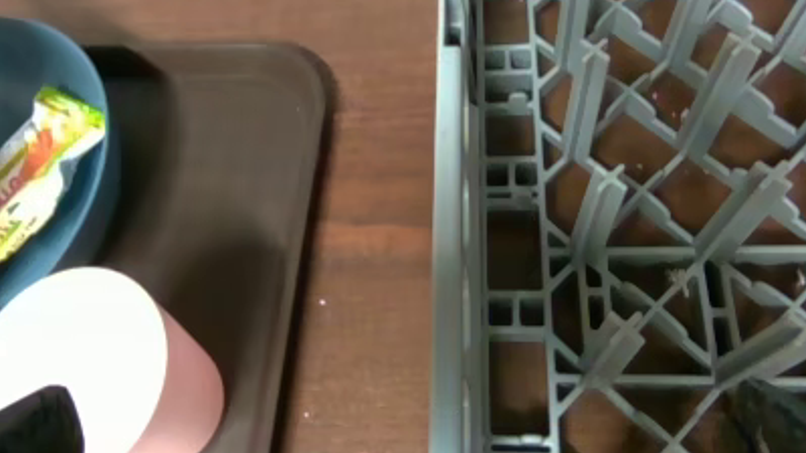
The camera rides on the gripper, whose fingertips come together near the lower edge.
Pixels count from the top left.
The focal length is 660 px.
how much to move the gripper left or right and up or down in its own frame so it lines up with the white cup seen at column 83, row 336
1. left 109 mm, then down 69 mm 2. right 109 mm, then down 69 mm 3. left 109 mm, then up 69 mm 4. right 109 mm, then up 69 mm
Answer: 1. left 109 mm, then down 69 mm
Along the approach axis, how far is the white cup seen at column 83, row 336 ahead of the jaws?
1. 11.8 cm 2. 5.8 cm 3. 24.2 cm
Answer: 1. 11.8 cm
